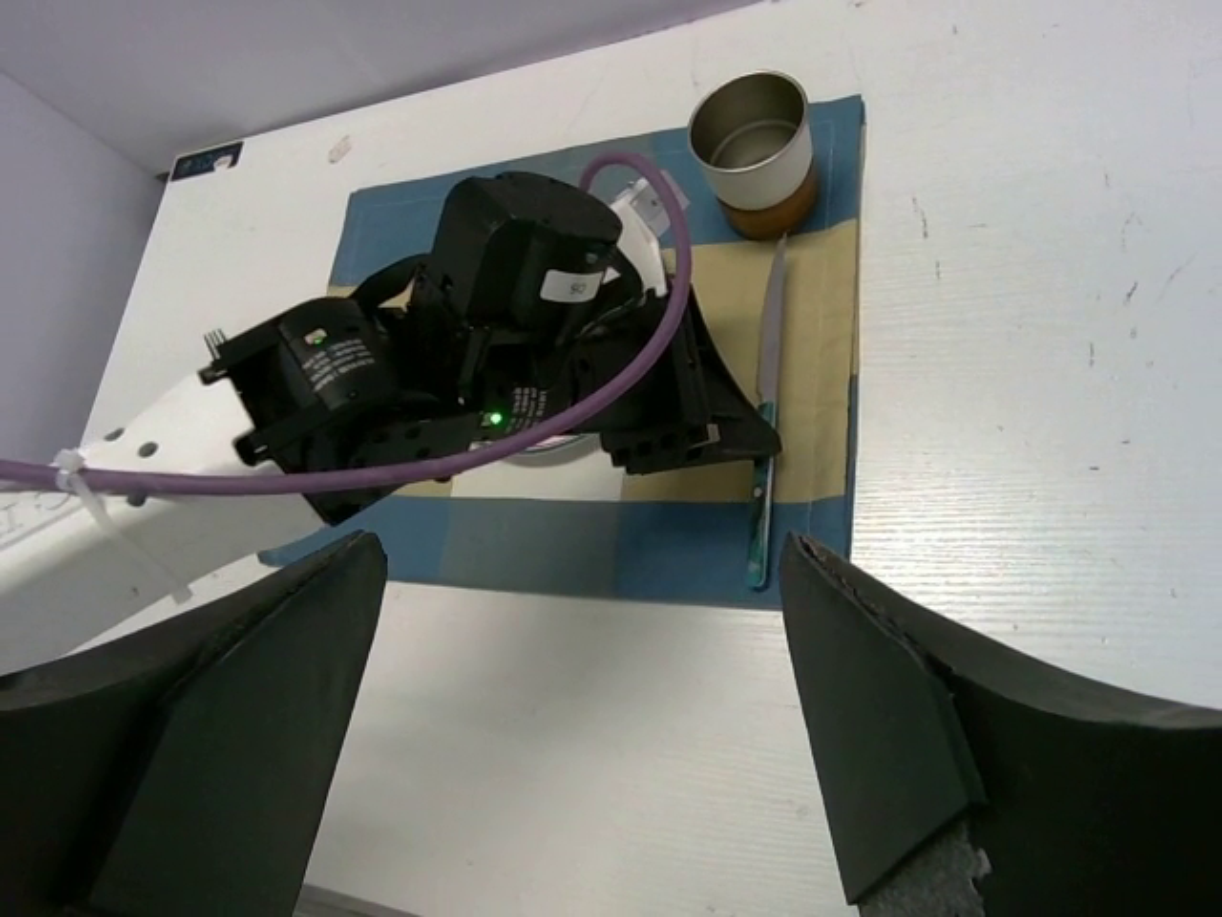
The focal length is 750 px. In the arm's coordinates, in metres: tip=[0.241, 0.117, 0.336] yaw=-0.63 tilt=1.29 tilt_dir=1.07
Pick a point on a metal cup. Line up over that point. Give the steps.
Metal cup: at (749, 123)
Spot straight below the gripper: (825, 692)
Offset right in the image: about -0.007 m
Offset up in the image: about 0.368 m
Image right, in the arm's axes = (cos(yaw), sin(yaw)) = (cos(-0.63), sin(-0.63)) = (0.808, -0.589)
Image up, in the arm's axes = (-sin(yaw), cos(yaw)) = (0.589, 0.808)
Move = offset right * image right + offset up * image up = -0.007 * (0.808, -0.589) + 0.368 * (0.589, 0.808) = (0.211, 0.301) m
Target = tip + move = (0.241, 0.117) + (0.211, 0.301) = (0.452, 0.418) m
Distance to move = sqrt(0.211^2 + 0.301^2) = 0.368 m
Lined up already (within 0.02 m)? 0.368 >= 0.02, so no
